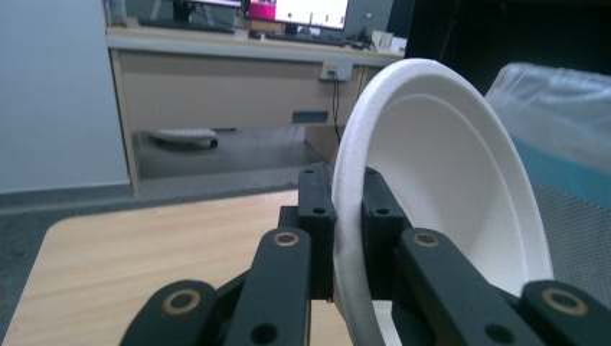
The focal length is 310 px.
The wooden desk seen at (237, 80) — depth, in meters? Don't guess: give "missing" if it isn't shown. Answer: approx. 1.43 m
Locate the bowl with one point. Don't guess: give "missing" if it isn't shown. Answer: (447, 188)
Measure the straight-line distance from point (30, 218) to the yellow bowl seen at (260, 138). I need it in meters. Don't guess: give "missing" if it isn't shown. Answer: missing
